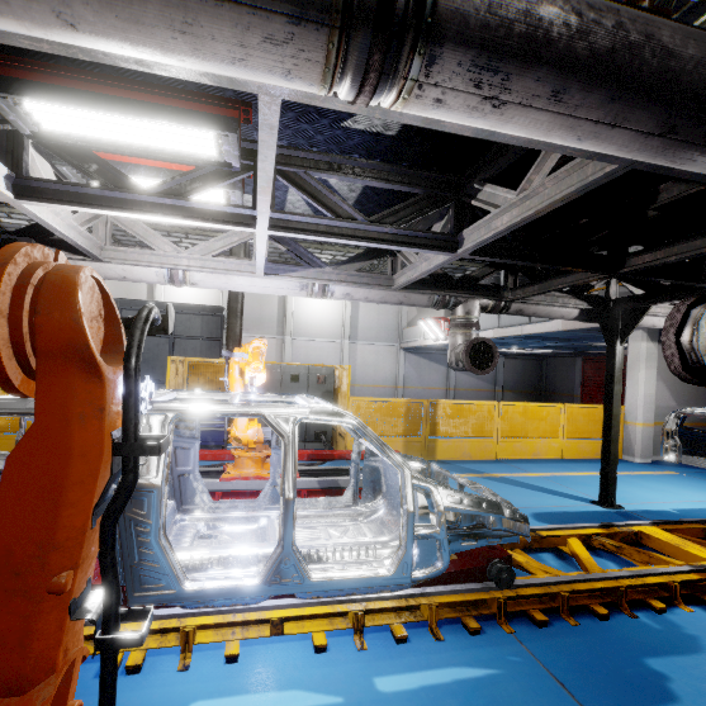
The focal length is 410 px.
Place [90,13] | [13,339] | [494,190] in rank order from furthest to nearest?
1. [494,190]
2. [90,13]
3. [13,339]

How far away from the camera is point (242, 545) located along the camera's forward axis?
3.69 m

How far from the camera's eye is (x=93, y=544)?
1150 millimetres

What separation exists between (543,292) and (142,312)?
577cm

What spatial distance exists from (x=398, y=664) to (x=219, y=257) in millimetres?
4977

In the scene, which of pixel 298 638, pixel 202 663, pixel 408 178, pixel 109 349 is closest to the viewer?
pixel 109 349

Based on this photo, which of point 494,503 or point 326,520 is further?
point 326,520

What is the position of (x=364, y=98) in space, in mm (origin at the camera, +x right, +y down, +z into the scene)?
(44, -980, 1617)

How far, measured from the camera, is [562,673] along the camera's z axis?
2.88m

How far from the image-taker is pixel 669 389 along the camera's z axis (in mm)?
11612

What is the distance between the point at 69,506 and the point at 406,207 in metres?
3.84

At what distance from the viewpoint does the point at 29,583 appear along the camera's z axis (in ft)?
3.25

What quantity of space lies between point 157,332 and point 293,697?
2.59m

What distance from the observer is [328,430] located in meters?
10.7

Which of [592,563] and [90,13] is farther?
[592,563]

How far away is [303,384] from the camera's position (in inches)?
416

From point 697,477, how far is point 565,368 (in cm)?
2162

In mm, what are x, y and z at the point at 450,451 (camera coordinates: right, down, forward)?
(2466, 2522, 10161)

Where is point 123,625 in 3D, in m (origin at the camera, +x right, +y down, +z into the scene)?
(-1.67, 1.99, 2.84)

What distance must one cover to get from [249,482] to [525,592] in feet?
13.2

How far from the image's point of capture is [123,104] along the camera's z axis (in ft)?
9.28

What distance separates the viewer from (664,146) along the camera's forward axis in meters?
1.89

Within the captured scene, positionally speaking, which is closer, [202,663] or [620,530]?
[202,663]
